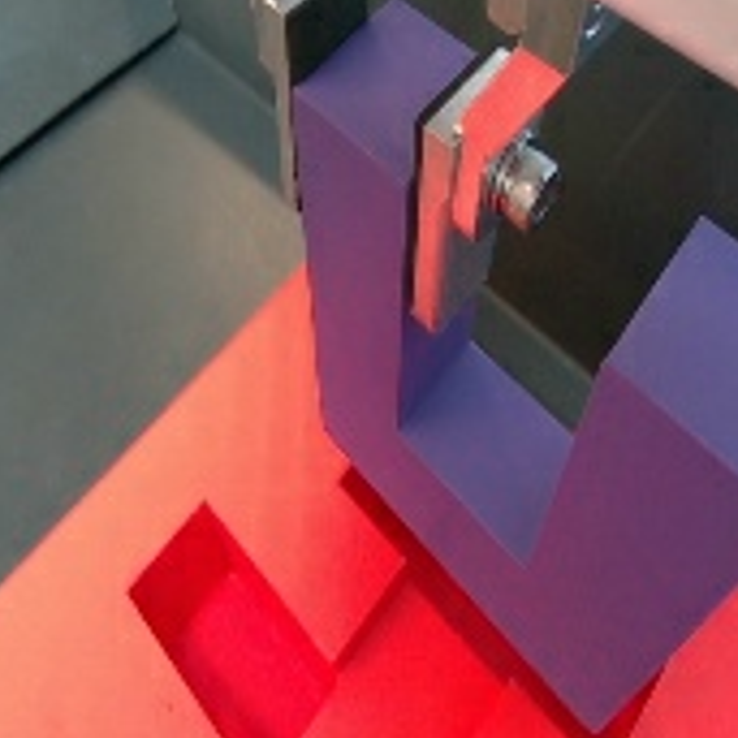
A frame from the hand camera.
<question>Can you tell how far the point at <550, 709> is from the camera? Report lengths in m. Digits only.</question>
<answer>0.212</answer>
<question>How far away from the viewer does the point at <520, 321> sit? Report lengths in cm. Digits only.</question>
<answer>32.3</answer>
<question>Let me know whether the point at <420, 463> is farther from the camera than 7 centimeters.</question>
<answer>Yes.</answer>
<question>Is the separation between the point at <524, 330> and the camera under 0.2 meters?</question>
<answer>No.</answer>
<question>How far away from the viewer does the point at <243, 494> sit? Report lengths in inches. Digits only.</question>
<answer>9.0</answer>
